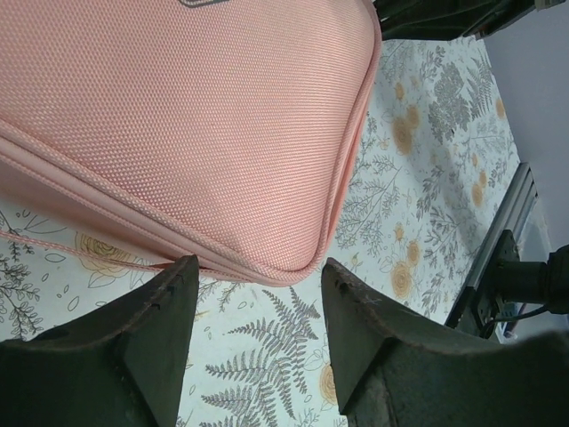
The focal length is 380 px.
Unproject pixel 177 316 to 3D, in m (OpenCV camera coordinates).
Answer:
(-0.032, 0.031, 0.113)

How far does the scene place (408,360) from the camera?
62 mm

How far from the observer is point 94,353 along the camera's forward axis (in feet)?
0.195

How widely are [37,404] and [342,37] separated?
0.230 m

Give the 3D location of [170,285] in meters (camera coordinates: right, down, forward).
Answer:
(-0.033, 0.021, 0.108)

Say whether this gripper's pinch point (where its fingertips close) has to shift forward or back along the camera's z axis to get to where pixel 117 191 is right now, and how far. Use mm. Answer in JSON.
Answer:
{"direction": "back", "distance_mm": 25}

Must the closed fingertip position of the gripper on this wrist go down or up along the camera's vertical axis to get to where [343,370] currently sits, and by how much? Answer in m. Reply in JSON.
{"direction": "down", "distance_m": 0.024}

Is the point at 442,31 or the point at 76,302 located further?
the point at 442,31

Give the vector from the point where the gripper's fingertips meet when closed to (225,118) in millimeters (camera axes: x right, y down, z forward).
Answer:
(-14, -59, 8)

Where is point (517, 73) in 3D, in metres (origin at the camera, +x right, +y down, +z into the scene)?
(0.419, -0.252, 0.708)

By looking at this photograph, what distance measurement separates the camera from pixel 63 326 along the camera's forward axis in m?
0.078

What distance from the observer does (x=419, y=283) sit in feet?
1.531

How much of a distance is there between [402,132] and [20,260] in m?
0.416

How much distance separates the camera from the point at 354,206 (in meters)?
0.393

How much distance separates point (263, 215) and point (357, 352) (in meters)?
0.085

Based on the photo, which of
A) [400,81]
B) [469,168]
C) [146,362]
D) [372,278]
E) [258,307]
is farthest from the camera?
[469,168]

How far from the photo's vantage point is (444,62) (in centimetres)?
57.6

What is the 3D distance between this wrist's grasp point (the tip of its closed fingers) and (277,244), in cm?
2.4

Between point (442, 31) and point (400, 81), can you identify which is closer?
point (442, 31)

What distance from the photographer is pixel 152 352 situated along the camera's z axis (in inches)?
3.52

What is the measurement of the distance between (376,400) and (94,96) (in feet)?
0.391

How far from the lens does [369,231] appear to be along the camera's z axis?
40.6 centimetres

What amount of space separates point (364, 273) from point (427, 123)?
9.61 inches

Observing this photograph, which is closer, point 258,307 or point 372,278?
point 258,307

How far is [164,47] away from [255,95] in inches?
1.79

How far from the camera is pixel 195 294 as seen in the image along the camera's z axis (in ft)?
0.477

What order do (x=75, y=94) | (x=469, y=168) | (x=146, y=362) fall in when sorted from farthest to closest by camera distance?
1. (x=469, y=168)
2. (x=75, y=94)
3. (x=146, y=362)
